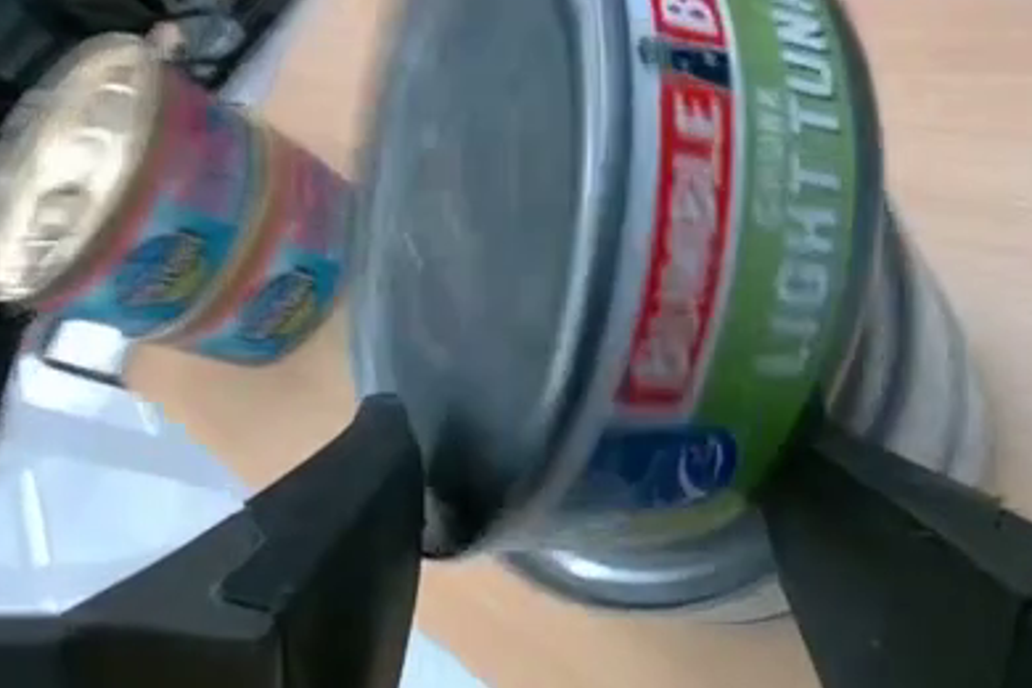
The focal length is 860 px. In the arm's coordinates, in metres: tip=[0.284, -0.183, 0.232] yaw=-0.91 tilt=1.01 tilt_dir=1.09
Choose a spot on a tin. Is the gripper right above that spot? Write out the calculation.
Tin: pixel (646, 295)
Spot straight below the gripper: (593, 435)
Offset right in the image ≈ 0.020 m
Offset up in the image ≈ 0.002 m
Image right, in the arm's axes = (cos(yaw), sin(yaw)) = (cos(-0.91), sin(-0.91)) = (0.614, -0.790)
Image up, in the arm's axes = (-sin(yaw), cos(yaw)) = (0.790, 0.614)
Move = offset right * image right + offset up * image up = 0.020 * (0.614, -0.790) + 0.002 * (0.790, 0.614) = (0.014, -0.015) m
New position = tip + move = (0.284, -0.183) + (0.014, -0.015) = (0.298, -0.198) m
Distance to move = sqrt(0.014^2 + (-0.015)^2) = 0.021 m
Lined up (within 0.02 m)? 0.021 >= 0.02, so no
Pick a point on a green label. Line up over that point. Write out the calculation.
Green label: pixel (787, 295)
Spot straight below the gripper: (593, 435)
Offset right in the image ≈ 0.030 m
Offset up in the image ≈ 0.004 m
Image right, in the arm's axes = (cos(yaw), sin(yaw)) = (cos(-0.91), sin(-0.91)) = (0.614, -0.790)
Image up, in the arm's axes = (-sin(yaw), cos(yaw)) = (0.790, 0.614)
Move = offset right * image right + offset up * image up = 0.030 * (0.614, -0.790) + 0.004 * (0.790, 0.614) = (0.022, -0.021) m
New position = tip + move = (0.284, -0.183) + (0.022, -0.021) = (0.306, -0.204) m
Distance to move = sqrt(0.022^2 + (-0.021)^2) = 0.030 m
Lined up before moving (within 0.02 m)? 0.030 >= 0.02, so no
